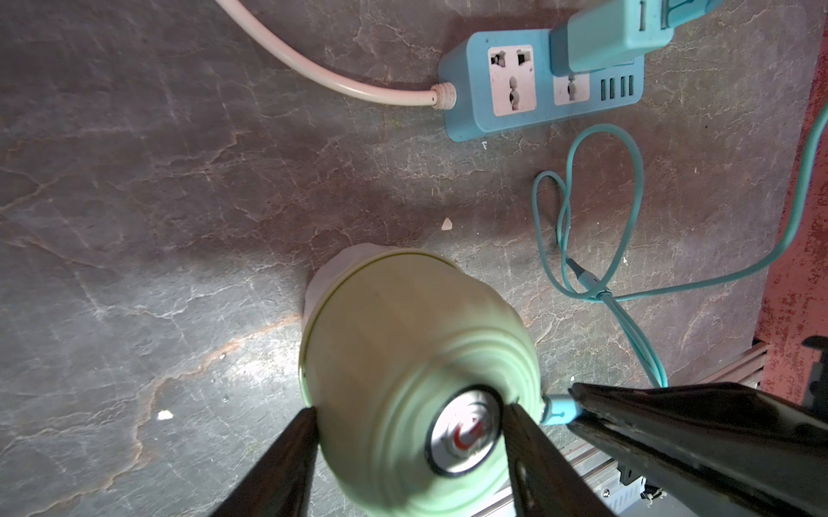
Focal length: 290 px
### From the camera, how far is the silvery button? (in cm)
8.7 centimetres

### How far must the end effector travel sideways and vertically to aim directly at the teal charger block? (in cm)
10.3 centimetres to the right, then 11.4 centimetres up

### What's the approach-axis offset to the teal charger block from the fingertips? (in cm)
11.5 centimetres

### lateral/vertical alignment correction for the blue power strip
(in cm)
8.5 centimetres to the right, then 7.8 centimetres up

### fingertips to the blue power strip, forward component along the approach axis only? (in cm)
14.2 centimetres

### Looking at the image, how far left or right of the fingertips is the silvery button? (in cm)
1.6 centimetres to the right

